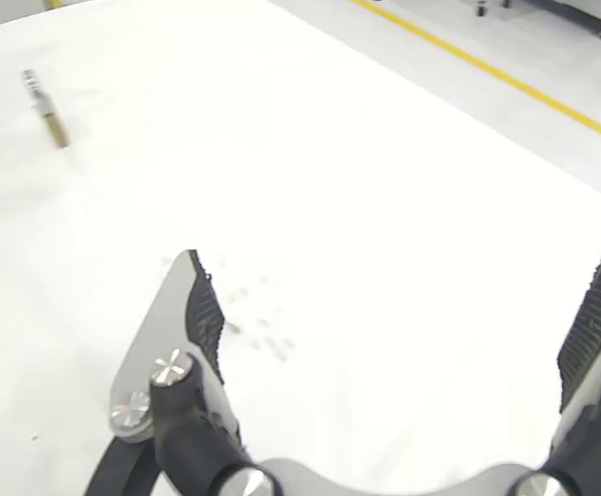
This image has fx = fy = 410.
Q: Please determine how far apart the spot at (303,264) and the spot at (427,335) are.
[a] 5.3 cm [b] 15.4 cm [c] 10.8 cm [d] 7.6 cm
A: [c] 10.8 cm
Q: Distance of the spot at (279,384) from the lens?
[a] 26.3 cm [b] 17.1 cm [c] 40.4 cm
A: [a] 26.3 cm
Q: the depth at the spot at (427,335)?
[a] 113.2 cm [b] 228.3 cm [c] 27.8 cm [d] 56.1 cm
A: [c] 27.8 cm
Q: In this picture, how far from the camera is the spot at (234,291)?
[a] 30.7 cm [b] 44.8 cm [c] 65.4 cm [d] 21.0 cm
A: [a] 30.7 cm
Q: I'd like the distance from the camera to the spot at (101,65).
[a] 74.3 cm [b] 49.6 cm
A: [b] 49.6 cm
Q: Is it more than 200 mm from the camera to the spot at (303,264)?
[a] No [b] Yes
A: [b] Yes
